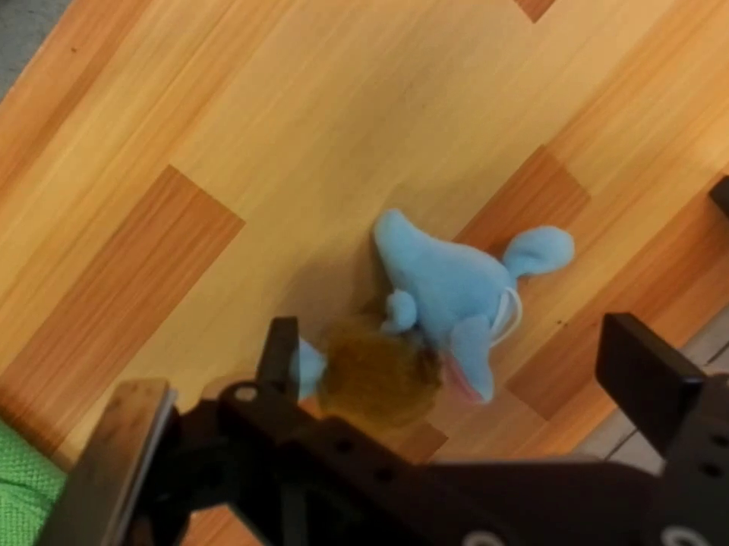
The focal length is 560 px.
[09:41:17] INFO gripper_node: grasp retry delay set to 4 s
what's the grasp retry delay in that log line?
4 s

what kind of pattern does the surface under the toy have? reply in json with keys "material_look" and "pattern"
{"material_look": "wood", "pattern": "planks in lighter and darker tones"}

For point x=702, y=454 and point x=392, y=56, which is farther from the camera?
Probably point x=392, y=56.

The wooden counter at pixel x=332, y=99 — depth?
Roughly 17.1 centimeters.

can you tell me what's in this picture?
a light blue plush toy lies next to a fuzzy brown bit on a wood-plank surface, with black gripper parts along the bottom and something green in the lower left corner.

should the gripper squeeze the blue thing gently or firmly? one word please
gently

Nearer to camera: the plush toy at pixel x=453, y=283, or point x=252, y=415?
I'd say point x=252, y=415.

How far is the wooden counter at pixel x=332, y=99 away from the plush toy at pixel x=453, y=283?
Somewhere around 6.9 centimeters.

